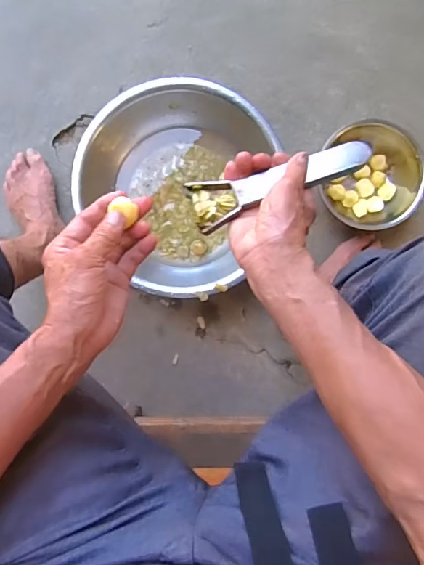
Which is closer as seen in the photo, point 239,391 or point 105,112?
point 105,112

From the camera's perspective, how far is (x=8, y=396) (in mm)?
339

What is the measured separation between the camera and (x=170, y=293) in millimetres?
731

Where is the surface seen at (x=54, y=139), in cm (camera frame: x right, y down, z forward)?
(-29.3, -26.7, 80.9)

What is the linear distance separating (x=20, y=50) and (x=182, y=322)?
592mm

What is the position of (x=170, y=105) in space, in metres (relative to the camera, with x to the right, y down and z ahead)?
(-0.072, -0.308, 0.757)

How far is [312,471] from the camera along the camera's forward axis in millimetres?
413

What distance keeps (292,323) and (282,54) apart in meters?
0.666

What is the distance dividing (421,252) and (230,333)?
47.2 centimetres

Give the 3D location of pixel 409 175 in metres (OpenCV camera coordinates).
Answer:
(0.363, -0.197, 0.799)

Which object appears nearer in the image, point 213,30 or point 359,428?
point 359,428

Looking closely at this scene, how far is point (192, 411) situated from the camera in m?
0.823

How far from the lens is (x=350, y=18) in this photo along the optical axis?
2.752 feet

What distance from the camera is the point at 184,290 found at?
732 millimetres

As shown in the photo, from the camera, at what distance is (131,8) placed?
0.819 m

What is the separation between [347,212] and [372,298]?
43.9 centimetres

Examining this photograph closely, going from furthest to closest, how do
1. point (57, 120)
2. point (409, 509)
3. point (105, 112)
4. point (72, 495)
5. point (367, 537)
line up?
point (57, 120), point (105, 112), point (72, 495), point (367, 537), point (409, 509)

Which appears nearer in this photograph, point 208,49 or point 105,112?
point 105,112

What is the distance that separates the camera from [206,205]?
44.5cm

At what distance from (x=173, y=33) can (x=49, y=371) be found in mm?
719

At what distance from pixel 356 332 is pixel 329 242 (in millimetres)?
514

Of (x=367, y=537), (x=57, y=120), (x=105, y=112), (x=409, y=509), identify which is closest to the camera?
(x=409, y=509)

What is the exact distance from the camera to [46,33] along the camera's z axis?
812 mm
